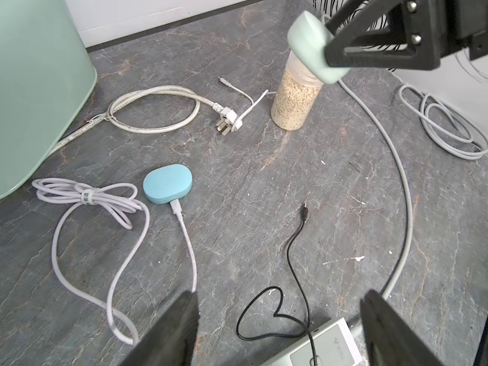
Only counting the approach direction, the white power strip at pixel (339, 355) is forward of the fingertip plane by 98 millimetres.
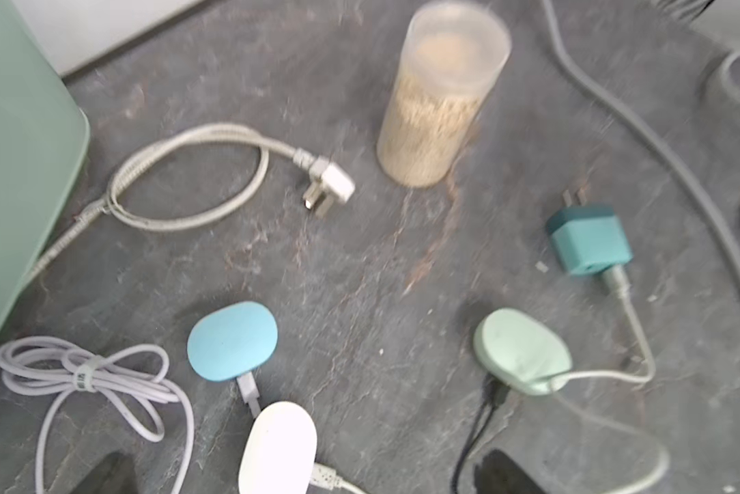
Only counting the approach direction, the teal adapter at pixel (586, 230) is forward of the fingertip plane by 236 millimetres.
